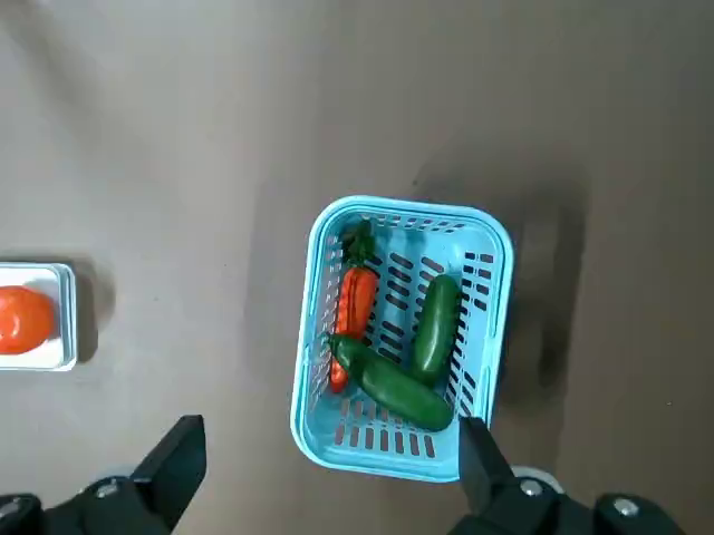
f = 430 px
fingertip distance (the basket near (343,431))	35.6 cm
